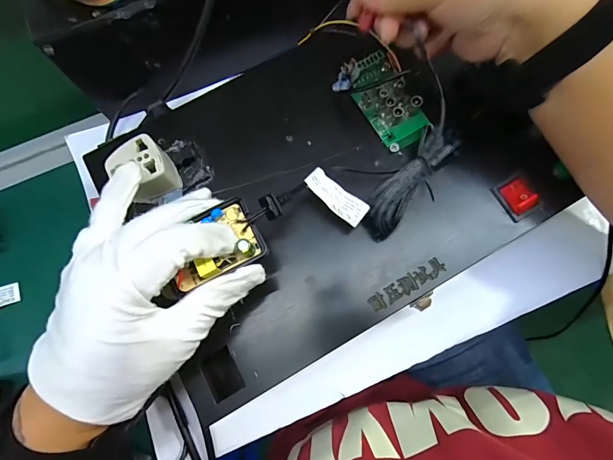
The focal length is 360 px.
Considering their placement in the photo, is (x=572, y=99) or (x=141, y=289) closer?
(x=141, y=289)

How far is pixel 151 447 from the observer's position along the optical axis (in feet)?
0.909

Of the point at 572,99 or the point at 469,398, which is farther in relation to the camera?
the point at 469,398

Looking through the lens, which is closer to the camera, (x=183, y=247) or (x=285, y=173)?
(x=183, y=247)

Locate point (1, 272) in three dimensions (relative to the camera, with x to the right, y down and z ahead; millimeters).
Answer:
(-276, 39, 326)

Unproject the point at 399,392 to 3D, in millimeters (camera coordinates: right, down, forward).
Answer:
(98, 171, 378)

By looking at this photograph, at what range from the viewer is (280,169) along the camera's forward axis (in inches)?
11.01

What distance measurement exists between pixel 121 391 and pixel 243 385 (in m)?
0.083

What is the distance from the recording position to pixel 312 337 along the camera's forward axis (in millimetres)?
245

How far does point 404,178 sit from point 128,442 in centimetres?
27.8

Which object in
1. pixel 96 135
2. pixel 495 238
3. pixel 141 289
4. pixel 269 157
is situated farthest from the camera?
pixel 96 135

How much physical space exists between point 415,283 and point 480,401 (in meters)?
0.098

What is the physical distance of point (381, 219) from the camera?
0.245m

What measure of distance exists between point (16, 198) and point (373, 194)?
0.327m

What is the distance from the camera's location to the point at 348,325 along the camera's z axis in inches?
9.73

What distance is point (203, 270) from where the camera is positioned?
7.61 inches

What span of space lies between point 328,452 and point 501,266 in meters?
0.206

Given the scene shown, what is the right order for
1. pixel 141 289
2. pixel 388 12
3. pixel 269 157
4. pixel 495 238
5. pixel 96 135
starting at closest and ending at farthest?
pixel 141 289
pixel 388 12
pixel 495 238
pixel 269 157
pixel 96 135

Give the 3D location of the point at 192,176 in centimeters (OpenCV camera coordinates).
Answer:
(-8.7, -4.1, 27.4)

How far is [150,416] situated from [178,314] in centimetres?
15.3

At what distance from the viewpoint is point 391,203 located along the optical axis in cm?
24.7

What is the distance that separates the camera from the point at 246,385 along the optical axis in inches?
9.46

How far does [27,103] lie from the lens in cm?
90.7
